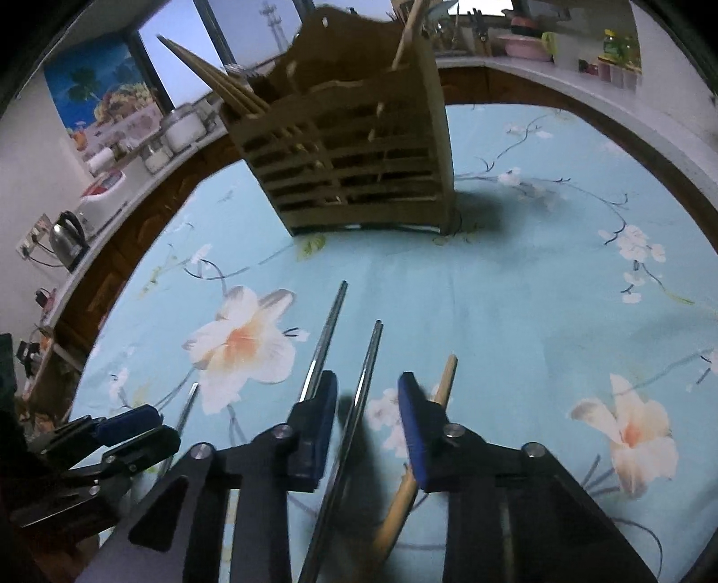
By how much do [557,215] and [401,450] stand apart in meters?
0.18

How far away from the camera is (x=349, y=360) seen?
0.14m

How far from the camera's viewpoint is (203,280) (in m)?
0.23

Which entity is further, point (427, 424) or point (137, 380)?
point (137, 380)

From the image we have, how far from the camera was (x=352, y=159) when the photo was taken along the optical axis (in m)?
0.15

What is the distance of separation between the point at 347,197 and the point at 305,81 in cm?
8.5

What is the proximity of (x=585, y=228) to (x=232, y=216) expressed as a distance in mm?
353

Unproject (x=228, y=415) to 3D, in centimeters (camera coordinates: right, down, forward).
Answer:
(-7.7, 6.2, 13.5)

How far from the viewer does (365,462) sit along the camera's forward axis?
104 mm

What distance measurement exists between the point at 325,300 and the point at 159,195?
3.833ft

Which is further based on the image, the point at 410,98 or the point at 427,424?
the point at 410,98

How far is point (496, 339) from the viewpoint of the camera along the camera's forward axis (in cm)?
11.9

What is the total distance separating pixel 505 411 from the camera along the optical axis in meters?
0.10

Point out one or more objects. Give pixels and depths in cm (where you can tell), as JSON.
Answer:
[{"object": "wooden chopstick", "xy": [442, 385], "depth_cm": 11.5}, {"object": "wooden slatted utensil holder", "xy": [354, 148], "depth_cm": 14.3}, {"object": "kettle", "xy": [67, 237]}]

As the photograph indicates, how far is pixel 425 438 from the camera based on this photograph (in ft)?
0.25

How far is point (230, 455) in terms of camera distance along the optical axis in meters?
0.07

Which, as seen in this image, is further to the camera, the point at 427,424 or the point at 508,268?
the point at 508,268

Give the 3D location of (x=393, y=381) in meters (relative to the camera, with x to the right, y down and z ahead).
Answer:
(0.014, 0.034, 0.123)
